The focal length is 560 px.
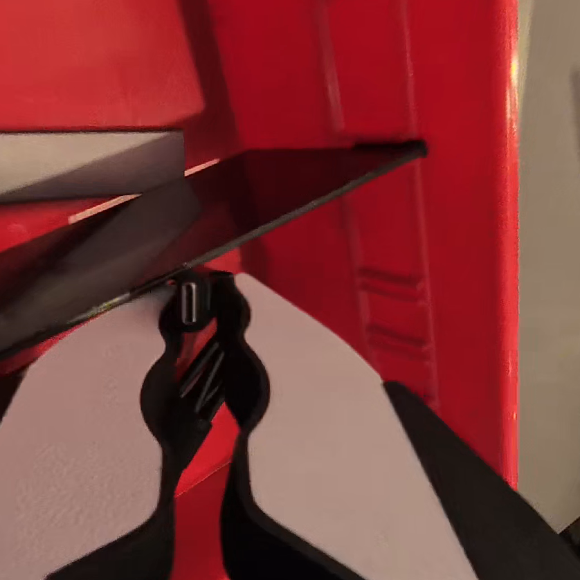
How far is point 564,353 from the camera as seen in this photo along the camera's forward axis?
16.76 inches

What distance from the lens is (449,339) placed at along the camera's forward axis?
0.19 m

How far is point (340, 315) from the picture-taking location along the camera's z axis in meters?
0.22

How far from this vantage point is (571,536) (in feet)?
2.91

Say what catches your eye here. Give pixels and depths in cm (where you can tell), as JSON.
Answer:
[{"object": "black USB-C cable", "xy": [203, 378]}, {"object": "silver hub", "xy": [5, 171], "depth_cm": 15.8}]

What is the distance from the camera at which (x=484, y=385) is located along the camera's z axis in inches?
7.36

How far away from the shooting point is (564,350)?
42.5cm

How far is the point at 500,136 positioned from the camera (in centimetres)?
15.0
